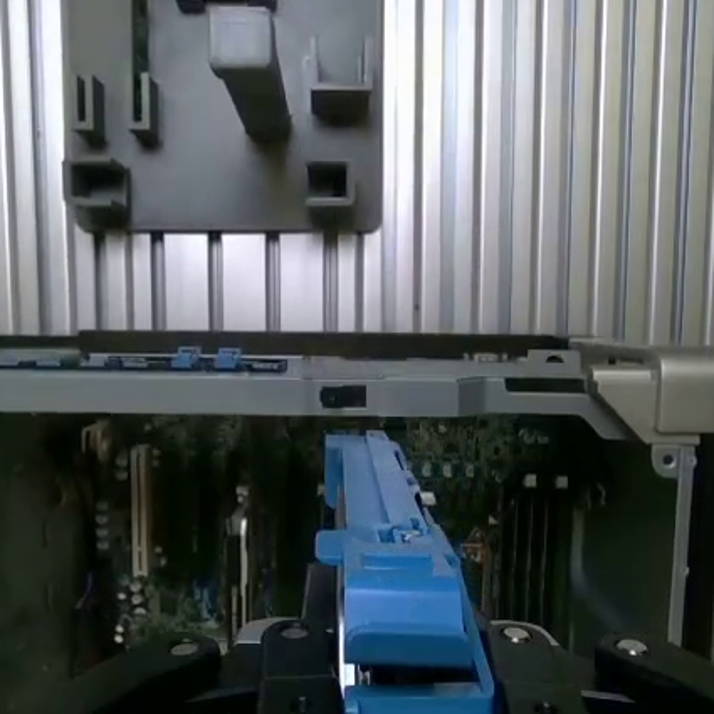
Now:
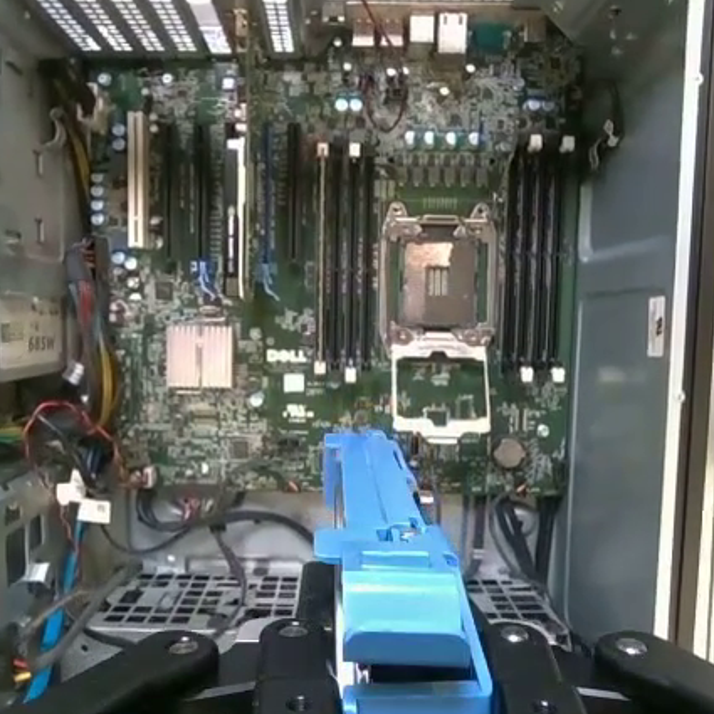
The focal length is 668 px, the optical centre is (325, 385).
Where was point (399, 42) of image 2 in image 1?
hidden
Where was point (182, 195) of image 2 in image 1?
[185, 518]
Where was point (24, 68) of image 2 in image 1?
[29, 463]
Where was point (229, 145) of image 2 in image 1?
[232, 523]
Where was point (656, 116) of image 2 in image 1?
[647, 540]
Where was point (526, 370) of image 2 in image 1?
hidden
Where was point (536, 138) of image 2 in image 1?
[531, 477]
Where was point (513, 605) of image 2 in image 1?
out of view
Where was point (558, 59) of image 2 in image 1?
hidden
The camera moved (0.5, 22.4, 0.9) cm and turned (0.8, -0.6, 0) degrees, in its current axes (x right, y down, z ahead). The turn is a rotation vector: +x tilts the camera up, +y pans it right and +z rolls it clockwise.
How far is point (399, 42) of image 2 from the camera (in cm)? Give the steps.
Match in image 1: hidden, so can't triangulate
Depth ≈ 41.7 cm
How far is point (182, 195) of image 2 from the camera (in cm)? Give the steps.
Match in image 1: (185, 518)
Lens distortion: small
With the camera's turn undone = (185, 518) rotated by (-0.8, 0.6, 0) degrees = (192, 527)
Parallax in y = 527 - 195 = 332 px
Pixels from centre = 527 - 385 = 142 px
Depth = (focal length * move down - pixels from centre * move ahead) / parallax = (668 * 22.4 - 142 * 0.9) / 332 = (14963.2 - 127.8) / 332 = 14835.4 / 332 = 44.7 cm
